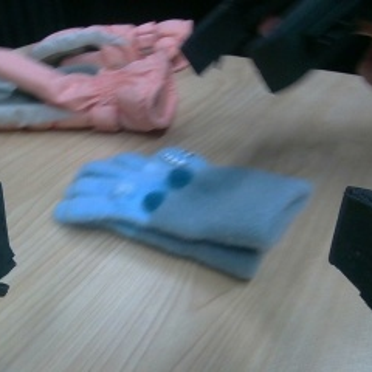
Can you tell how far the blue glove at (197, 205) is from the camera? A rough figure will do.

18 cm.

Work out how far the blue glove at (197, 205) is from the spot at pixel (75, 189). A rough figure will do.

Roughly 8 cm in a straight line.

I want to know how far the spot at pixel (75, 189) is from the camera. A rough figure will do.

Depth: 21 cm.

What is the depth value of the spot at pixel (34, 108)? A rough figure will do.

About 27 cm.

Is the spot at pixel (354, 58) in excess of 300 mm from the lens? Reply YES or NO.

YES.

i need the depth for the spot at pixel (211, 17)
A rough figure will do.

It's 20 cm away.

